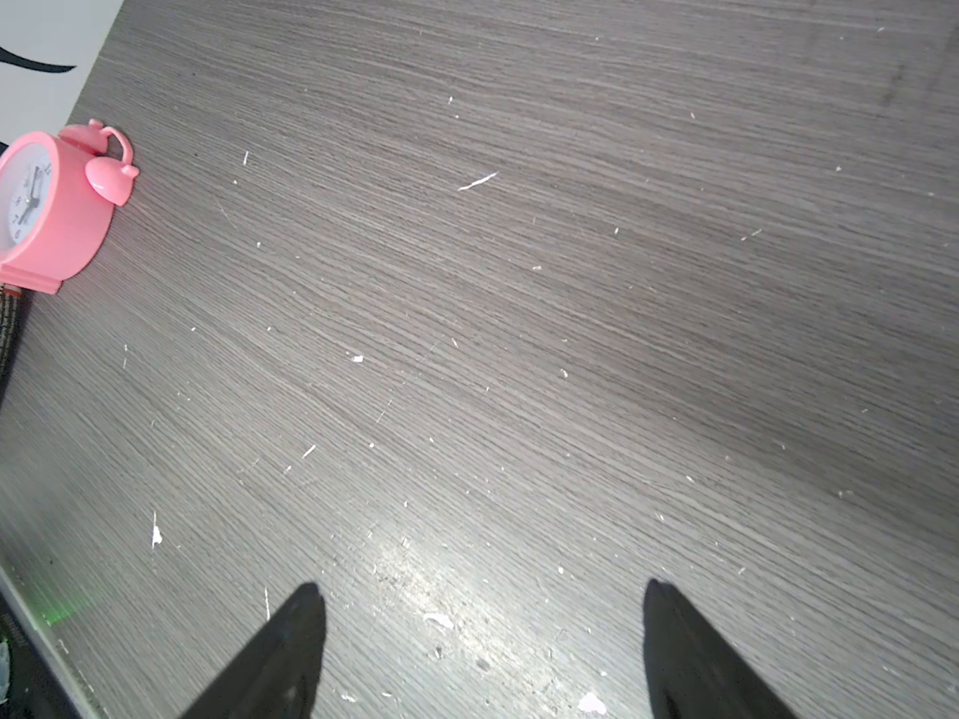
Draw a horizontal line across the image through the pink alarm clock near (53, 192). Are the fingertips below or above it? Below.
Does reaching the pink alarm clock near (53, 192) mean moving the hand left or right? Left.
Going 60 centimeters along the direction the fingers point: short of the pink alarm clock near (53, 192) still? No.
